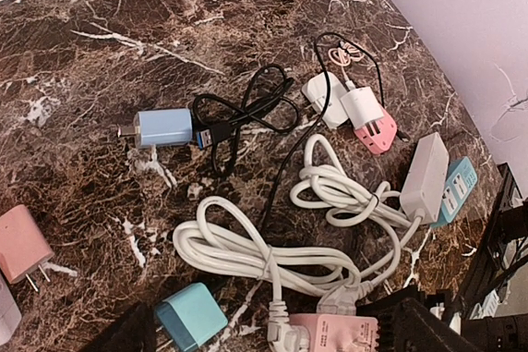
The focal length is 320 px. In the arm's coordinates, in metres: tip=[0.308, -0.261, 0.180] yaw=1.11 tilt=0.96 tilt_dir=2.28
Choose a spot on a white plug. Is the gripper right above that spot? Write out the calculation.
White plug: pixel (315, 90)
Where the gripper would land: (183, 303)
Gap right in the image ≈ 0.134 m
Gap up in the image ≈ 0.233 m
Image right, in the arm's axes = (cos(yaw), sin(yaw)) = (cos(1.11), sin(1.11)) = (0.445, 0.896)
Image up, in the arm's axes = (-sin(yaw), cos(yaw)) = (-0.896, 0.445)
Move = gap right * image right + gap up * image up = 0.134 * (0.445, 0.896) + 0.233 * (-0.896, 0.445) = (-0.149, 0.224) m
Target = tip + move = (0.308, -0.261) + (-0.149, 0.224) = (0.159, -0.037) m
Length of the move = sqrt((-0.149)^2 + 0.224^2) = 0.269 m
Lined up (within 0.02 m)? 0.269 >= 0.02, so no
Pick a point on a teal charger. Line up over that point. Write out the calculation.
Teal charger: pixel (192, 318)
Where the gripper would land: (183, 303)
Gap right in the image ≈ 0.006 m
Gap up in the image ≈ -0.010 m
Image right, in the arm's axes = (cos(yaw), sin(yaw)) = (cos(1.11), sin(1.11)) = (0.445, 0.896)
Image up, in the arm's axes = (-sin(yaw), cos(yaw)) = (-0.896, 0.445)
Move = gap right * image right + gap up * image up = 0.006 * (0.445, 0.896) + (-0.010) * (-0.896, 0.445) = (0.012, 0.001) m
Target = tip + move = (0.308, -0.261) + (0.012, 0.001) = (0.320, -0.260) m
Length of the move = sqrt(0.012^2 + 0.001^2) = 0.012 m
Lined up to begin with (within 0.02 m)? 0.012 < 0.02, so yes
